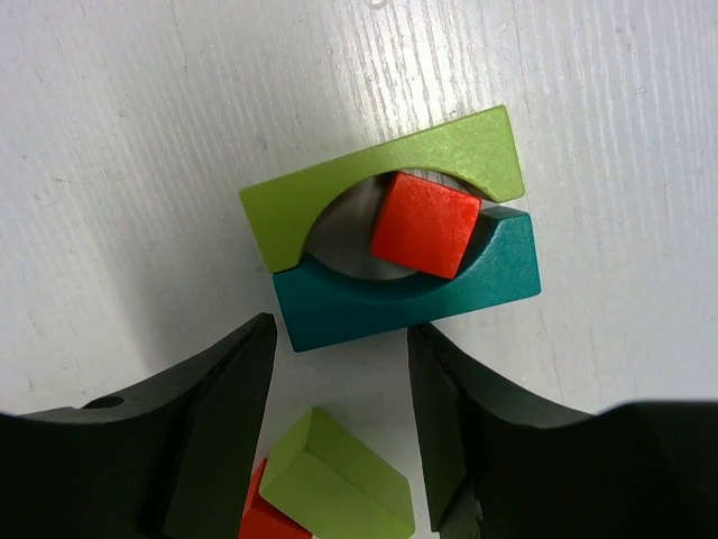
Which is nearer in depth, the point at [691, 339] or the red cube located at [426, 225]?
red cube located at [426, 225]
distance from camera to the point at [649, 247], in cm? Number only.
14.9
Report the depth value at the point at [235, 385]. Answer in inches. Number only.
4.0
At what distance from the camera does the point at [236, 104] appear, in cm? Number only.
13.6
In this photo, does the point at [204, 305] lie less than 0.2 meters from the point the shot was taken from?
yes
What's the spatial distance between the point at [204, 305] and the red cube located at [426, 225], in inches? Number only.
3.2
